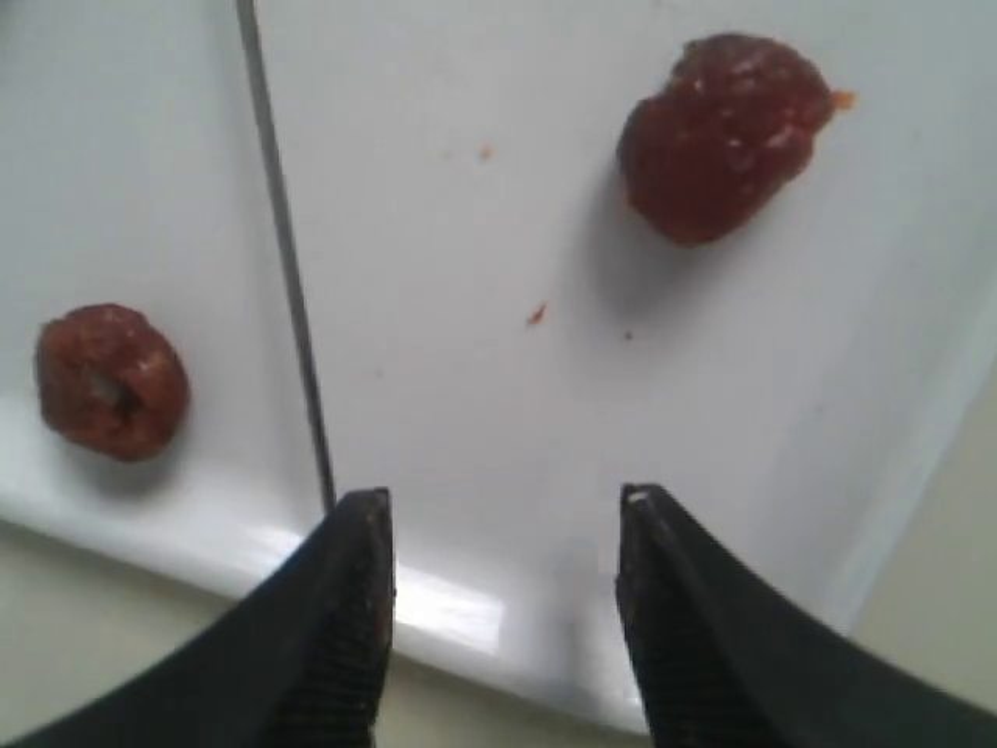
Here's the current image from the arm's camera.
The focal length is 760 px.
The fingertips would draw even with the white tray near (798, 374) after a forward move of 2 centimeters.
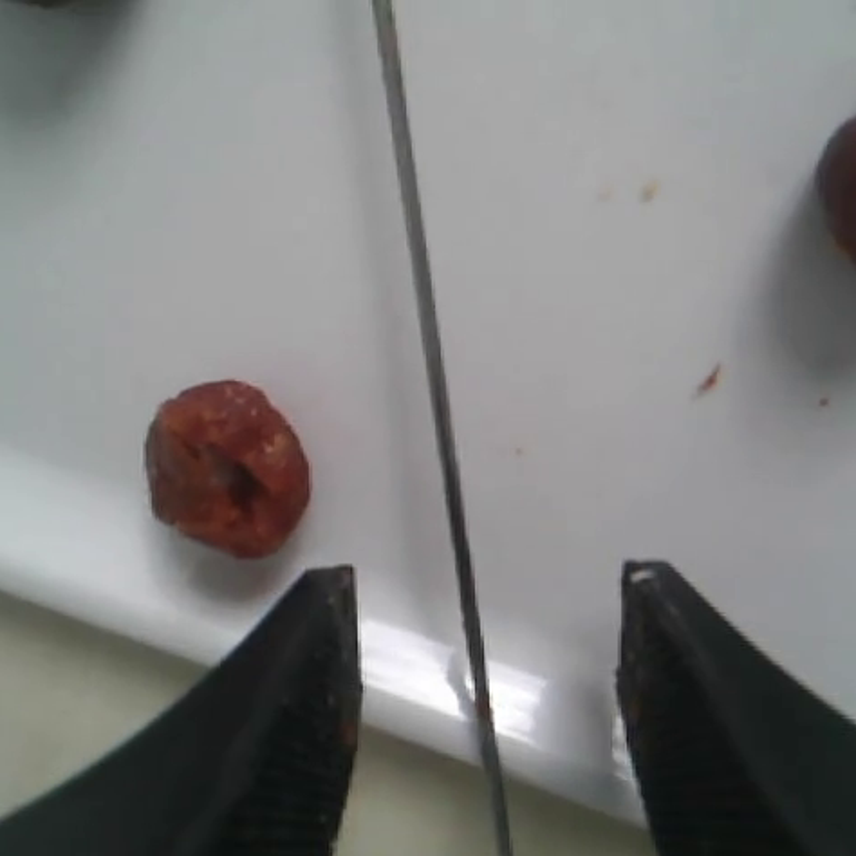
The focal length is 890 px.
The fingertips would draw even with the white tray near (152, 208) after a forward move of 3 centimeters.
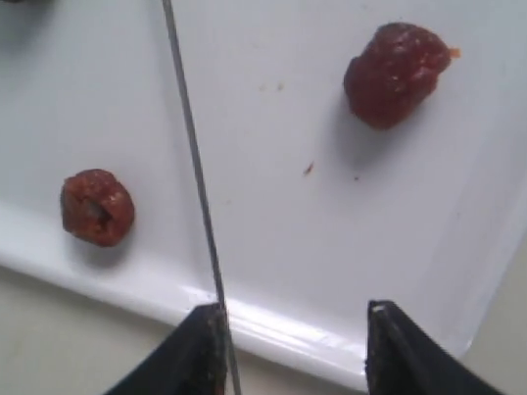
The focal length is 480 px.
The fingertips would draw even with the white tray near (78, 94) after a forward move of 6 centimeters.
